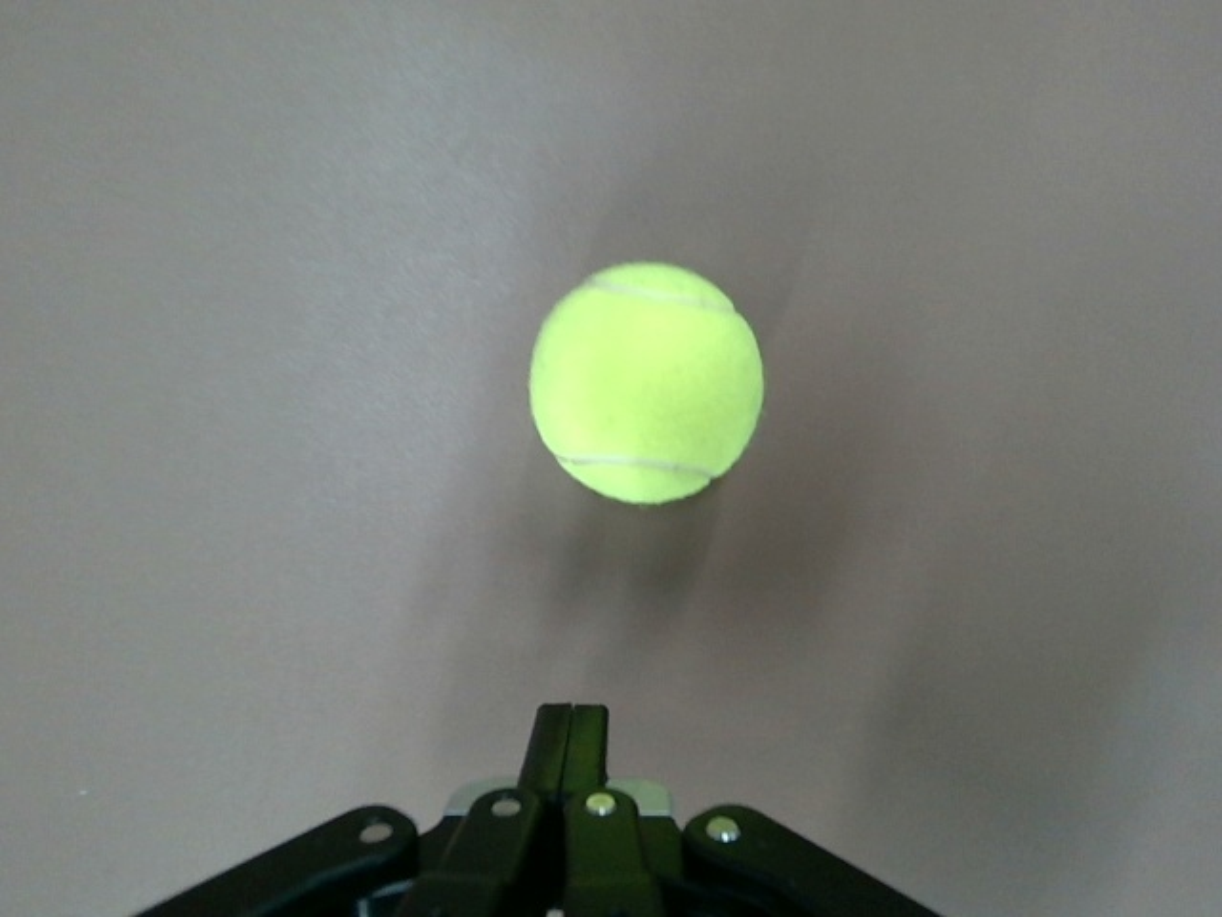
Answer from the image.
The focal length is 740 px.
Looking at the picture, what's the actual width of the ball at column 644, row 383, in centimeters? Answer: Probably around 6 centimeters.
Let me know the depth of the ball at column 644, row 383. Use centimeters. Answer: The depth is 18 centimeters.
